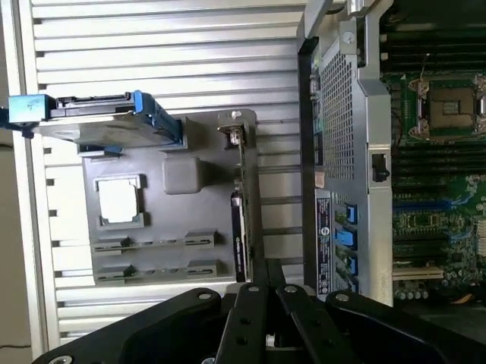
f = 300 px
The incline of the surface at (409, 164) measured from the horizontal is 2°.
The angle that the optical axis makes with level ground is 89°.
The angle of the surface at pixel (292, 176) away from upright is 90°.
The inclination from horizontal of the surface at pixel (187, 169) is 3°.
